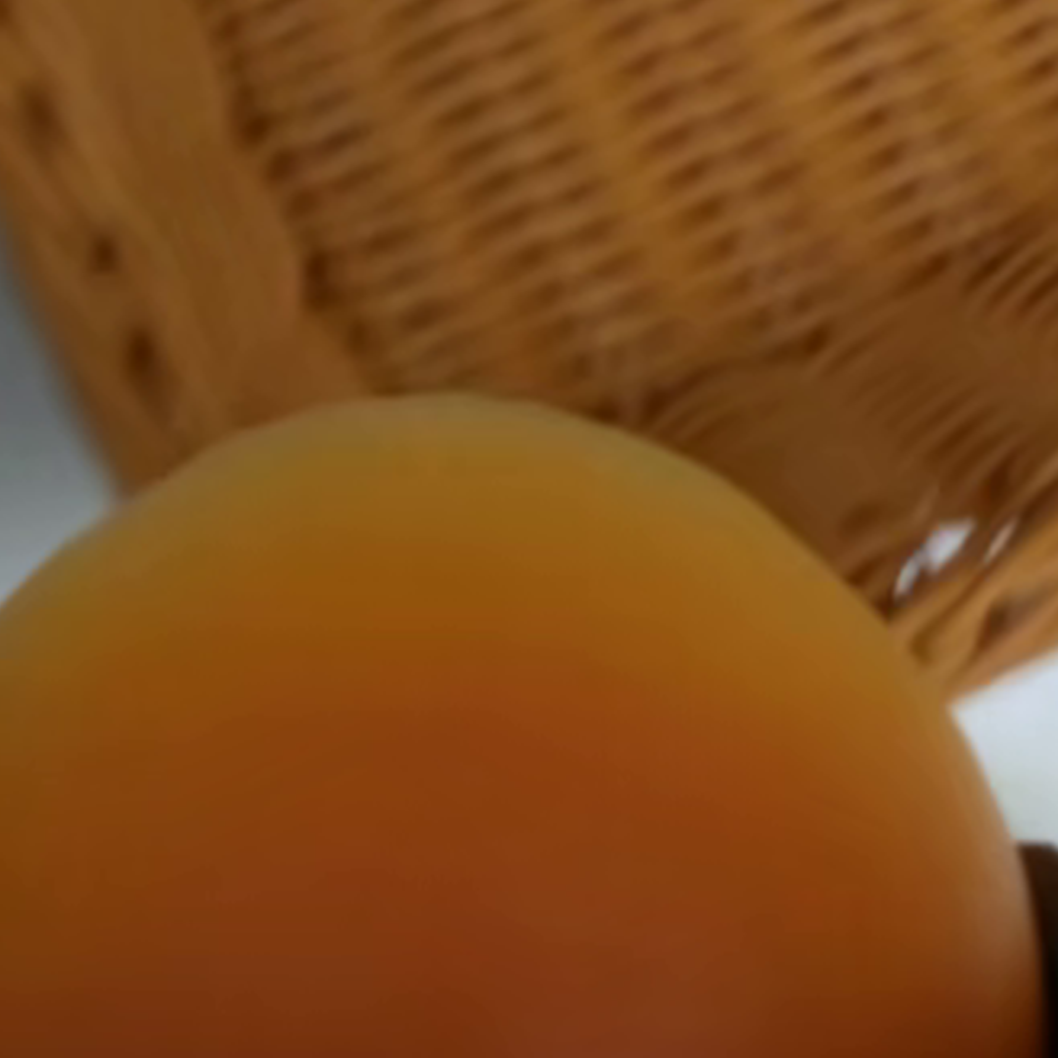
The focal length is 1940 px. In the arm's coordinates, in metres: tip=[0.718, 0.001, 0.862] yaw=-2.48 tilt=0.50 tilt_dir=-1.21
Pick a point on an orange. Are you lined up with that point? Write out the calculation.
Orange: at (432, 811)
Where the gripper would land: (442, 911)
Error right in the picture ≈ -0.008 m
Error up in the picture ≈ 0.010 m
Picture right, in the arm's axes = (cos(yaw), sin(yaw)) = (cos(-2.48), sin(-2.48)) = (-0.789, -0.614)
Picture up, in the arm's axes = (-sin(yaw), cos(yaw)) = (0.614, -0.789)
Move = error right × picture right + error up × picture up = -0.008 × (-0.789, -0.614) + 0.010 × (0.614, -0.789) = (0.012, -0.003) m
Goal = tip + move = (0.718, 0.001) + (0.012, -0.003) = (0.730, -0.002) m
Length of the move = √(0.012² + (-0.003)²) = 0.012 m
Lined up (within 0.02 m)? 0.012 < 0.02, so yes
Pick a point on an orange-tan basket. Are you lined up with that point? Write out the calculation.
Orange-tan basket: at (840, 75)
Where the gripper would land: (442, 911)
Error right in the picture ≈ 0.072 m
Error up in the picture ≈ 0.083 m
Picture right, in the arm's axes = (cos(yaw), sin(yaw)) = (cos(-2.48), sin(-2.48)) = (-0.789, -0.614)
Picture up, in the arm's axes = (-sin(yaw), cos(yaw)) = (0.614, -0.789)
Move = error right × picture right + error up × picture up = 0.072 × (-0.789, -0.614) + 0.083 × (0.614, -0.789) = (-0.006, -0.110) m
Goal = tip + move = (0.718, 0.001) + (-0.006, -0.110) = (0.712, -0.109) m
Length of the move = √((-0.006)² + (-0.110)²) = 0.110 m
Lined up (within 0.02 m)? 0.110 ≥ 0.02, so no
